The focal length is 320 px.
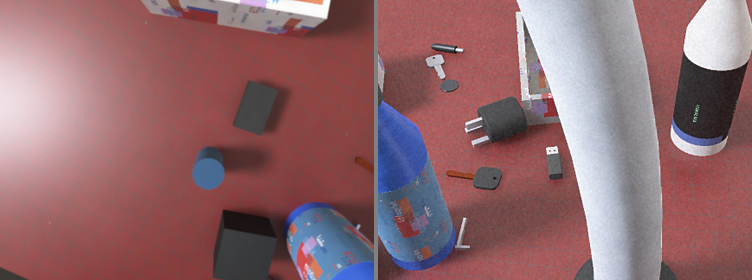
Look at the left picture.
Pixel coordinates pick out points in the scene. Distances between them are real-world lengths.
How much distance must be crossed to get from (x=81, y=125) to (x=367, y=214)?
11.01 inches

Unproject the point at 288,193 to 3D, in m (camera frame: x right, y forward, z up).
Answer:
(0.096, 0.293, -0.050)

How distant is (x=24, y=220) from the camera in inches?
12.54

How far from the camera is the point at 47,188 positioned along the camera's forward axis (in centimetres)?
31.2

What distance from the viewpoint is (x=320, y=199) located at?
291mm

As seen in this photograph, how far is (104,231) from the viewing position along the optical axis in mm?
313

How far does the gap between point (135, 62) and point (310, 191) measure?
7.81 inches

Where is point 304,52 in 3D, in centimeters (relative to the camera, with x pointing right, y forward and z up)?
(10.4, 27.4, 7.7)

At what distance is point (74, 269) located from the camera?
12.65 inches

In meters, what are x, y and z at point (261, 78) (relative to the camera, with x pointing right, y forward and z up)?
(0.067, 0.281, 0.055)

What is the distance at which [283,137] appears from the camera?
0.286 m

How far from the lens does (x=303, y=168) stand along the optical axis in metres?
0.288

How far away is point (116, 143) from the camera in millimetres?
300

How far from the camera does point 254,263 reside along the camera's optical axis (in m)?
0.258
